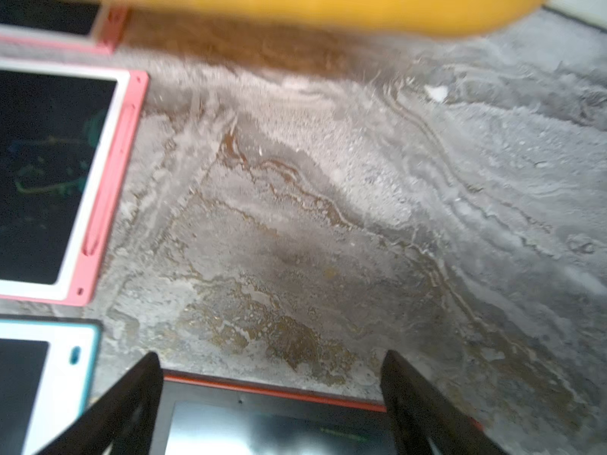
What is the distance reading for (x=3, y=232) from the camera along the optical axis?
16.6cm

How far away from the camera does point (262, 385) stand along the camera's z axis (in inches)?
6.66

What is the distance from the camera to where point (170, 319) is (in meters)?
0.171

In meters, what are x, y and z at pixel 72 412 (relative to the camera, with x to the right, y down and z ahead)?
(-0.145, 0.109, 0.146)

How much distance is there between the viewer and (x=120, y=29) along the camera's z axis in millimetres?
232

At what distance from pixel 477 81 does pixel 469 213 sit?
130 millimetres

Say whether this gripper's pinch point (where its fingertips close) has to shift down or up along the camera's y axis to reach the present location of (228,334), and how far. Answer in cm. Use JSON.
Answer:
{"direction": "down", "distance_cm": 2.0}

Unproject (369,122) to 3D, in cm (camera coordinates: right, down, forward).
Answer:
(5.8, -8.8, 23.5)

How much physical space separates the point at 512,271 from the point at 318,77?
0.722ft

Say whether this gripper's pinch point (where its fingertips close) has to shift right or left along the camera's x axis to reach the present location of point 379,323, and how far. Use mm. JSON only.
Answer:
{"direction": "right", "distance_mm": 63}

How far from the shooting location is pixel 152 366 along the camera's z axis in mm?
79

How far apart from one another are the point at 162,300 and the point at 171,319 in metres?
0.014

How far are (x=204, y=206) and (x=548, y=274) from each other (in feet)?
0.881

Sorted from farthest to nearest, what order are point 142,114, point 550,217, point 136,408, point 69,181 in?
point 550,217, point 142,114, point 69,181, point 136,408

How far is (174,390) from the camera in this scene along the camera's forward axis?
159 mm

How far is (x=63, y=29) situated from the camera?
222 millimetres

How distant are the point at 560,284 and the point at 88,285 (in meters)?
0.348

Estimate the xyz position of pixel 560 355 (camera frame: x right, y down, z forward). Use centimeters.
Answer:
(17.7, 8.3, 20.1)

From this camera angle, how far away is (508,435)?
7.16 inches

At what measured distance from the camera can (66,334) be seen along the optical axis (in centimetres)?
15.6

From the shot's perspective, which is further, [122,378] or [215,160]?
[215,160]

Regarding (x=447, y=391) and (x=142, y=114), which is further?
(x=142, y=114)

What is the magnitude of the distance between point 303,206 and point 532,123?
0.224 m

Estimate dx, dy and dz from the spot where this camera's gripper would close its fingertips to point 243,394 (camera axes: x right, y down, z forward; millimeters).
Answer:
(-30, 52, 69)

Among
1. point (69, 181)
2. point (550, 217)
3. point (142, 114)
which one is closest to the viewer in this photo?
point (69, 181)

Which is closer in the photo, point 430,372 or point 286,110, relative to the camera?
point 430,372

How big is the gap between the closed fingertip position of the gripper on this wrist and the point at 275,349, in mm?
86
